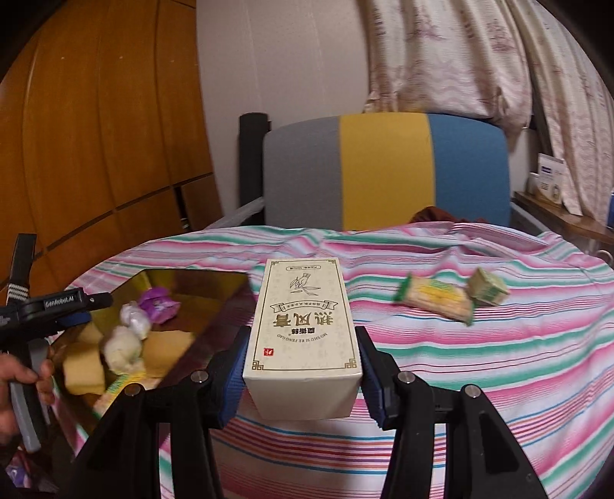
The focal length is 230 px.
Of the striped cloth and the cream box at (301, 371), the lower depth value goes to the cream box.
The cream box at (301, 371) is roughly 4.5 centimetres across.
